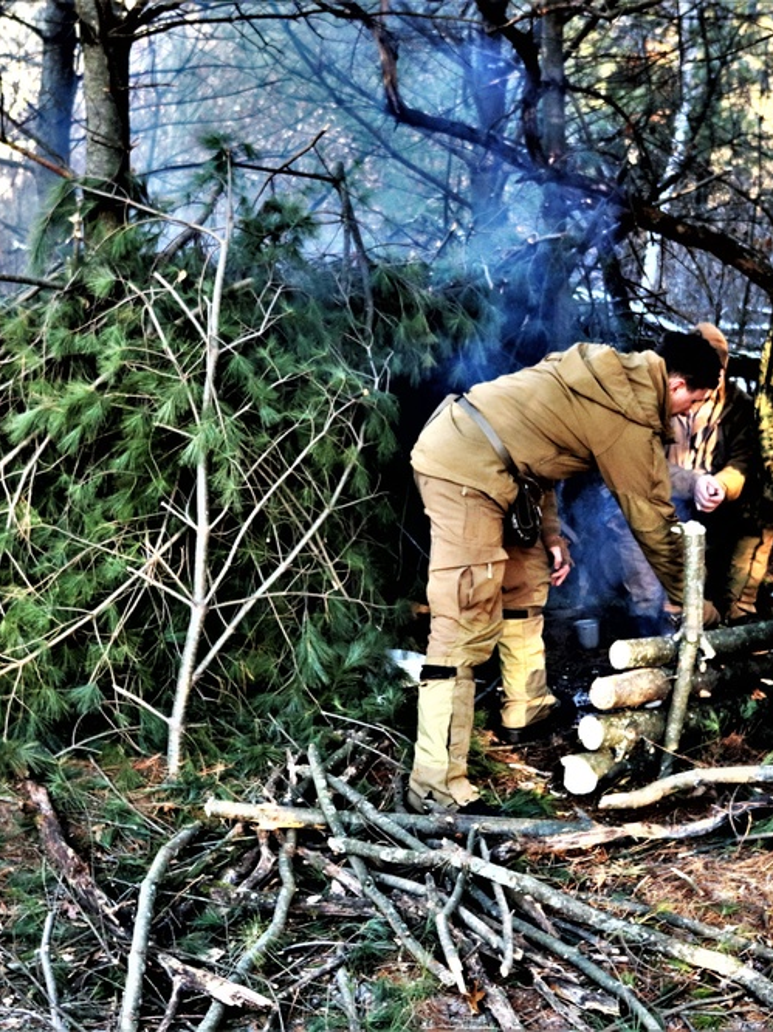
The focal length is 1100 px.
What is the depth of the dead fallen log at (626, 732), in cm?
449.6
